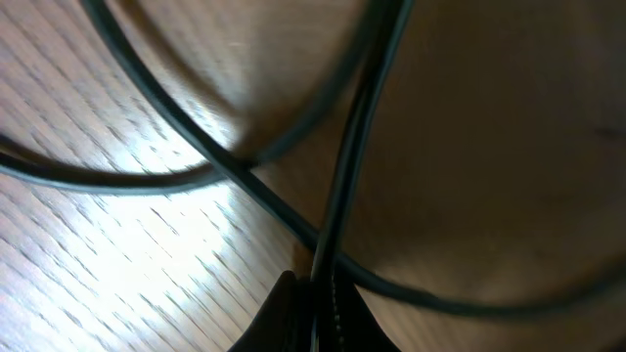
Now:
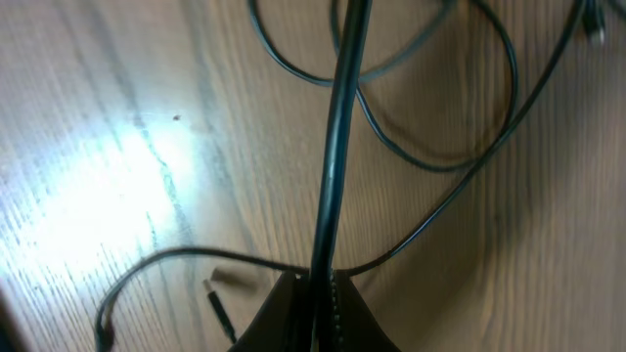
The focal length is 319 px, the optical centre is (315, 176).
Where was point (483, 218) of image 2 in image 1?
out of view
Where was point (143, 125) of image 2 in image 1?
out of view
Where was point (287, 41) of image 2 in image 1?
[38, 116]
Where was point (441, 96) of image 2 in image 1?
[524, 92]
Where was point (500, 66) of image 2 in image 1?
out of view
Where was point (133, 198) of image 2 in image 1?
out of view
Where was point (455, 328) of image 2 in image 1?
out of view
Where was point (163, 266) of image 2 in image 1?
out of view
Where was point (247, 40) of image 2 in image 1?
out of view
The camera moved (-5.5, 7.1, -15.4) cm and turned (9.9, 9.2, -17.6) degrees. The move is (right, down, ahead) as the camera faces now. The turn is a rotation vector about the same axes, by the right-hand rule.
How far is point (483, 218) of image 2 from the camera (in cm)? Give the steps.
Same point in image 1: out of view, so can't triangulate
Depth ≈ 27.6 cm
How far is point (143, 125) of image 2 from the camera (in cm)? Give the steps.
Same point in image 1: out of view, so can't triangulate
Depth ≈ 22.4 cm
